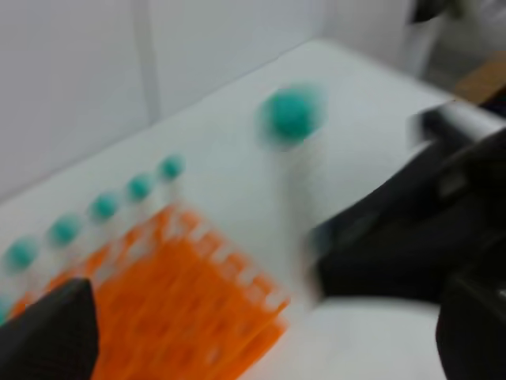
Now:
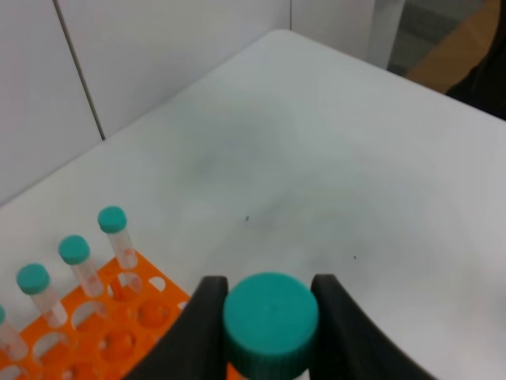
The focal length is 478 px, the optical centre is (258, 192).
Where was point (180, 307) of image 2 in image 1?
[221, 248]
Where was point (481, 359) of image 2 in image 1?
hidden
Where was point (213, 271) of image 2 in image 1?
[246, 233]
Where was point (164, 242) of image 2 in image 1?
[205, 206]
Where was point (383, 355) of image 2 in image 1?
on the gripper
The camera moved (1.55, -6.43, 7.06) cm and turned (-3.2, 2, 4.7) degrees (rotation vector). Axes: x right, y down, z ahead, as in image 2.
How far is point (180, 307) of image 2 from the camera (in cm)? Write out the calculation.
Match in image 1: (221, 248)
Lens distortion: small
Without the rotation = (221, 248) rotated by (3.2, -2, -4.7) degrees = (208, 225)
Parallax in y = 225 − 307 = -82 px
Pixels from centre = 225 − 192 = 33 px
Depth = (focal length × move down − pixels from centre × move ahead) ÷ parallax = (478 × (-6.43) − 33 × 7.06) ÷ (-82) = (-3073.54 − 232.98) ÷ (-82) = -3306.52 ÷ (-82) = 40.3 cm
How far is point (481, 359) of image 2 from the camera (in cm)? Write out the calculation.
Match in image 1: hidden, so can't triangulate
Depth ≈ 43.6 cm
